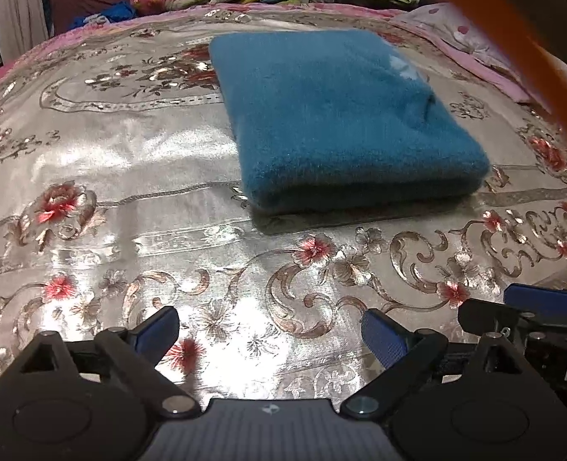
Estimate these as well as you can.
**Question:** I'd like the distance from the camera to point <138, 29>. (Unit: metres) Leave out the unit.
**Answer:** 0.691

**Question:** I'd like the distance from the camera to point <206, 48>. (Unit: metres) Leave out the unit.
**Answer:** 0.529

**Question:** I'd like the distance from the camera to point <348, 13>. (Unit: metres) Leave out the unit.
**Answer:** 0.995

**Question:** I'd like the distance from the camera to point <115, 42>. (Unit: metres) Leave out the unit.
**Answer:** 0.601

